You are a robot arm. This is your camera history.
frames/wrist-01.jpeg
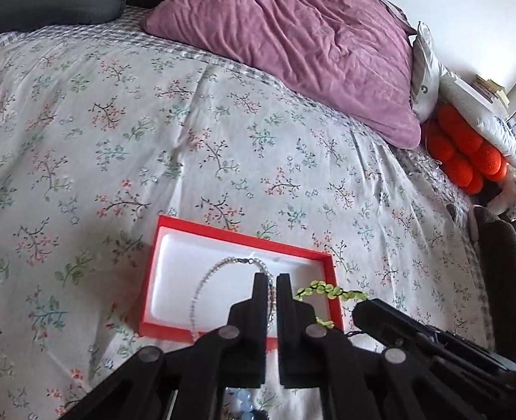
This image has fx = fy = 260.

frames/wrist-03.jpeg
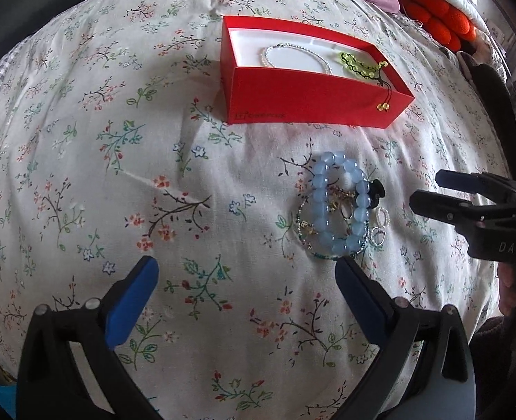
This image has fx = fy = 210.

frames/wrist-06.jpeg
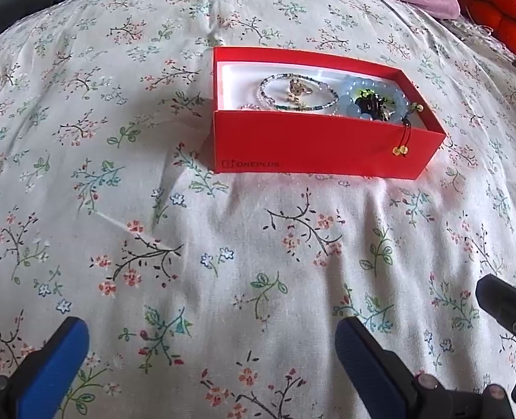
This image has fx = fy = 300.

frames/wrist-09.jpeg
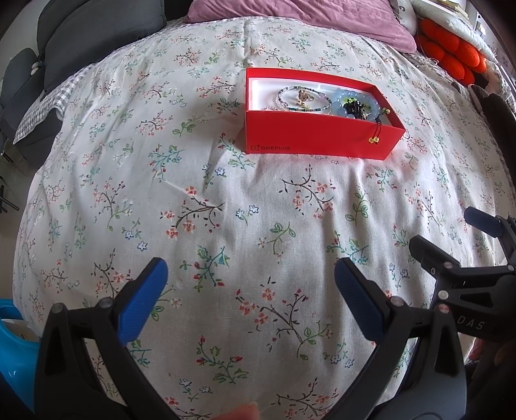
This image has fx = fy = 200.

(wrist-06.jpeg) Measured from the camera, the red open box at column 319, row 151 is 8.1 inches away.
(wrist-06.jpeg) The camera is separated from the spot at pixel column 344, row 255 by 7.5 inches.
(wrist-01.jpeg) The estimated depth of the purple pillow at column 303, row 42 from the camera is 19.9 inches.
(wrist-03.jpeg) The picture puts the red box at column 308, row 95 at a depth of 5.5 inches.
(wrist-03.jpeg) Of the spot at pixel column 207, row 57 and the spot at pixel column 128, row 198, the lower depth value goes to the spot at pixel column 128, row 198.
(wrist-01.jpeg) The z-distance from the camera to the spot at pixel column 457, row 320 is 13.7 inches.
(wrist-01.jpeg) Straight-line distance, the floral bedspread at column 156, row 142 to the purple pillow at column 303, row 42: 17.2 inches.
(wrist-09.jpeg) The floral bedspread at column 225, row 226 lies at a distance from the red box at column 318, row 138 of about 4.9 inches.
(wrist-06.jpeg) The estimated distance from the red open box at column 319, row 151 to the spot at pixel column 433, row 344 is 6.2 inches.
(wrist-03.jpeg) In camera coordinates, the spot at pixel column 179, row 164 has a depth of 5.4 inches.
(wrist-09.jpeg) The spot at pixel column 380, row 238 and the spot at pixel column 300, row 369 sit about 5.5 inches from each other.
